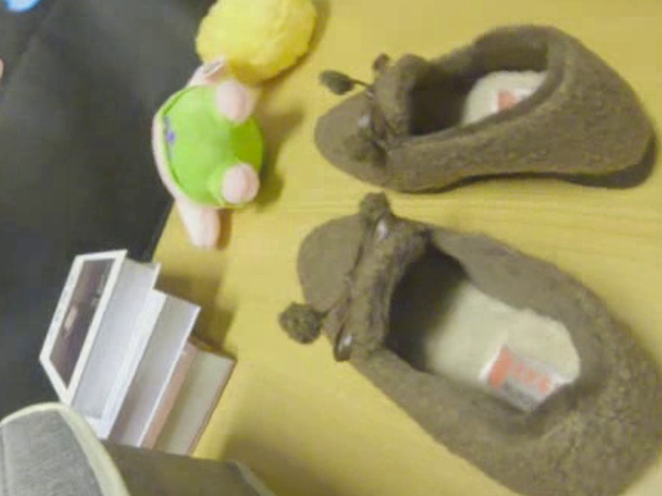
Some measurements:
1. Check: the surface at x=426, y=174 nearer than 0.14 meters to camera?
nope
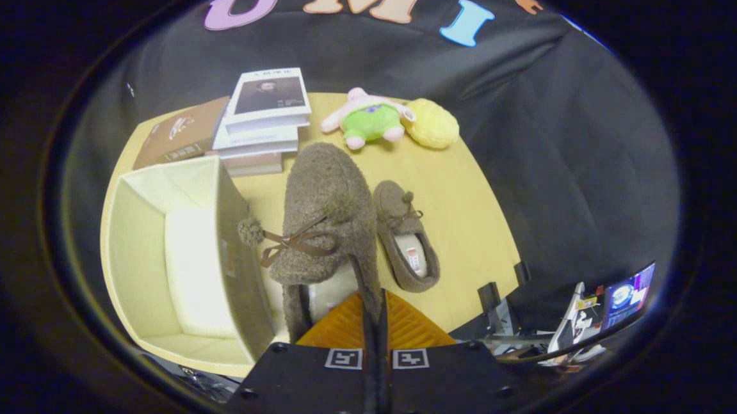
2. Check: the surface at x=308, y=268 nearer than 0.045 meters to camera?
nope
